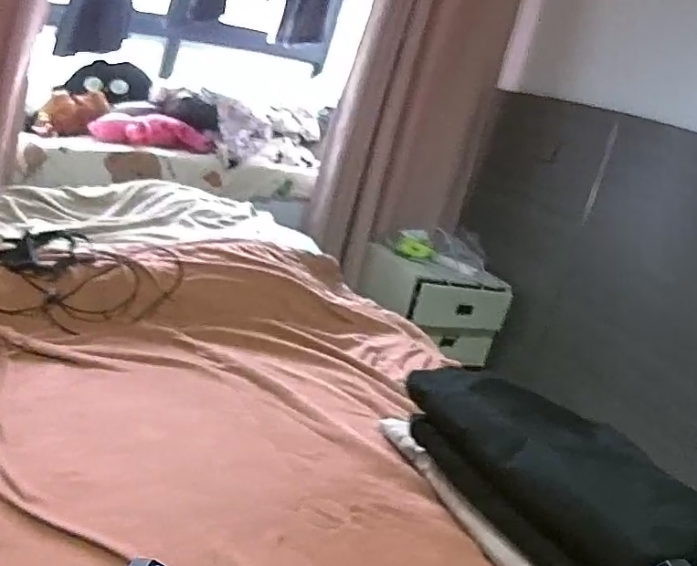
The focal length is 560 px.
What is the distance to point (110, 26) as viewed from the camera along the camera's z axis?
6.048ft

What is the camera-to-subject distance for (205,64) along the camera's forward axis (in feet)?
8.149

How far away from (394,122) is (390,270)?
1.713 feet

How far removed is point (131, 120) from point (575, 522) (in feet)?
6.086

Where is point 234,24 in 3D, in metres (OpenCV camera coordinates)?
(-0.547, -1.234, 2.425)

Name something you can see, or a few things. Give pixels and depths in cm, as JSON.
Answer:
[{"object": "orange bedspread", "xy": [82, 459], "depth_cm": 57.4}]

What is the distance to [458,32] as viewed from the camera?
6.249 feet

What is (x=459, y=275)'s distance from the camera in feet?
6.197

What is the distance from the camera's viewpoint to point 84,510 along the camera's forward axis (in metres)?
0.495

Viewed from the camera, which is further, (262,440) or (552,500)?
(262,440)

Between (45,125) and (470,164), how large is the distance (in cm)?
160.7

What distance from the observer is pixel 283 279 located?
1.130 m

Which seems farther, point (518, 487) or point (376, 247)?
point (376, 247)

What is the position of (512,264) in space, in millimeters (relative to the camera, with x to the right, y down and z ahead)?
(593, -79, 2000)

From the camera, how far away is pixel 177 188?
1541 mm

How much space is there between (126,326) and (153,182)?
0.723 metres

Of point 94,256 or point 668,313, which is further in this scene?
point 668,313

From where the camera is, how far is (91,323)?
0.900m
